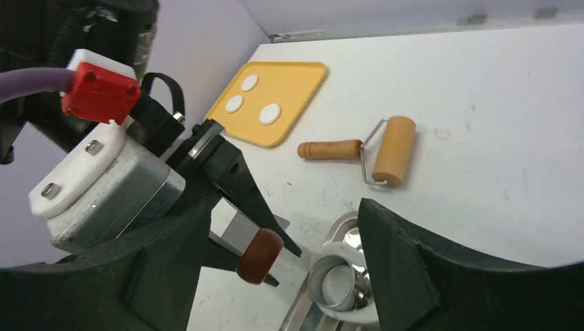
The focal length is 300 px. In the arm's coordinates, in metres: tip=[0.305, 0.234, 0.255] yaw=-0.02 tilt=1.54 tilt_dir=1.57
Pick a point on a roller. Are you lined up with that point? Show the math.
Roller: pixel (347, 149)
Where the gripper would land if lowered straight down: (415, 304)
Error right in the picture: about -0.038 m
Error up in the picture: about 0.217 m
Picture right, in the arm's axes = (cos(yaw), sin(yaw)) = (cos(-0.02), sin(-0.02)) = (1.000, -0.020)
Picture up, in the arm's axes = (-sin(yaw), cos(yaw)) = (0.020, 1.000)
Move = error right * picture right + error up * picture up = -0.038 * (1.000, -0.020) + 0.217 * (0.020, 1.000) = (-0.034, 0.218) m
Target = tip + move = (0.305, 0.234) + (-0.034, 0.218) = (0.271, 0.452) m
Length of the move = sqrt((-0.034)^2 + 0.218^2) = 0.221 m
Lined up (within 0.02 m)? 0.221 >= 0.02, so no
